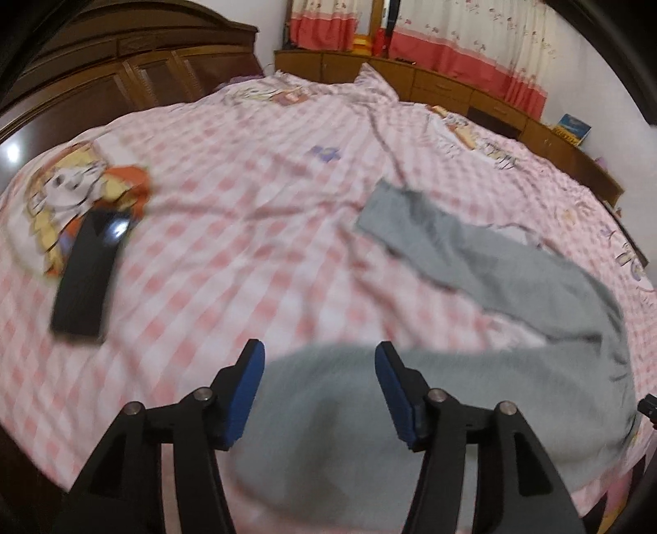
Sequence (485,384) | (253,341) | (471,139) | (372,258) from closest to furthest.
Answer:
(253,341)
(485,384)
(372,258)
(471,139)

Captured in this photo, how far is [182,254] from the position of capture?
228 mm

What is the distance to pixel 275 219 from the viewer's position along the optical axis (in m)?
0.283

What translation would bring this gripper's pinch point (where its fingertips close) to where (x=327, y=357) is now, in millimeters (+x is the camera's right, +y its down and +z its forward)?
(6, 18, 37)

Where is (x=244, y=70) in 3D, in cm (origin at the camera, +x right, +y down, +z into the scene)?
(-40.5, -116.7, 98.5)

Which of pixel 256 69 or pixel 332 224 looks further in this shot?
pixel 256 69

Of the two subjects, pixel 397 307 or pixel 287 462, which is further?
pixel 397 307

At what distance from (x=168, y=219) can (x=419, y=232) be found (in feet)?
1.063

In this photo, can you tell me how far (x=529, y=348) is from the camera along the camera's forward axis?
18.6cm

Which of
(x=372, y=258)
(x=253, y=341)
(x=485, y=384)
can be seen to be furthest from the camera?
(x=372, y=258)

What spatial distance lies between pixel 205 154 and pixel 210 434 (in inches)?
15.78

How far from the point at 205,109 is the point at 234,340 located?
547mm

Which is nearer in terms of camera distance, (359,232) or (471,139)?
(359,232)

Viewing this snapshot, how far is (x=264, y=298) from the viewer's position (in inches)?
8.21

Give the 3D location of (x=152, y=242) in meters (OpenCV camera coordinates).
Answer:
(-0.179, -0.042, 0.228)

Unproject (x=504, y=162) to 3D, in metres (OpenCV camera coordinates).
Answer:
(0.537, -0.340, 0.515)

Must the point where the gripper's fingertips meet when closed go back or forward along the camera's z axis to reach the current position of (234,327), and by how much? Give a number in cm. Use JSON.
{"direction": "forward", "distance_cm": 5.1}

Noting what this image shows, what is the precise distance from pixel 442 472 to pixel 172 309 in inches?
8.11

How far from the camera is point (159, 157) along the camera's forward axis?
1.017 ft

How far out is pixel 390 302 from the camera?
0.216m

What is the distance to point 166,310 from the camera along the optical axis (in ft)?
0.589

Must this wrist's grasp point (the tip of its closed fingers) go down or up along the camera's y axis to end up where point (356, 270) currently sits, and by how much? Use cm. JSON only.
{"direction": "up", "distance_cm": 4.5}

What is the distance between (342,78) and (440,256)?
2056 mm

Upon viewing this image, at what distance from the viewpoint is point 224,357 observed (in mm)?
162

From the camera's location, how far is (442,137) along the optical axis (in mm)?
536

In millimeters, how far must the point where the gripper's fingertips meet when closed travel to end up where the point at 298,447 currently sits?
72

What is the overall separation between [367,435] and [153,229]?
0.944ft
